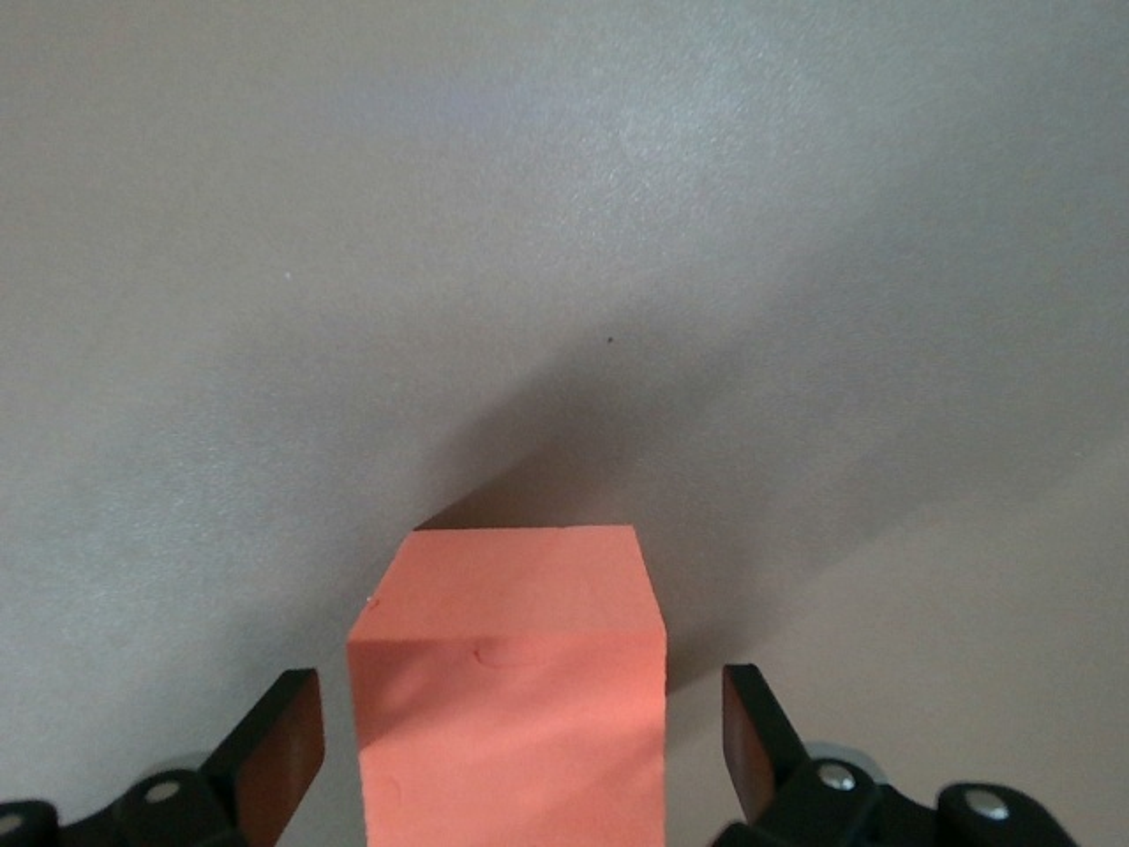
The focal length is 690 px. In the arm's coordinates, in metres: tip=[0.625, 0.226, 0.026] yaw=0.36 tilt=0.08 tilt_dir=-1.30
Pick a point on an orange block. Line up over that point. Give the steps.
Orange block: at (507, 648)
Going straight down, the gripper lands at: (524, 674)
Error right in the image ≈ -0.001 m
Error up in the image ≈ 0.027 m
Image right, in the arm's axes = (cos(yaw), sin(yaw)) = (cos(0.36), sin(0.36)) = (0.936, 0.352)
Image up, in the arm's axes = (-sin(yaw), cos(yaw)) = (-0.352, 0.936)
Move = error right × image right + error up × image up = -0.001 × (0.936, 0.352) + 0.027 × (-0.352, 0.936) = (-0.010, 0.025) m
Goal = tip + move = (0.625, 0.226) + (-0.010, 0.025) = (0.615, 0.251) m
Length of the move = √((-0.010)² + 0.025²) = 0.027 m
Already lined up (within 0.02 m)? 0.027 ≥ 0.02, so no
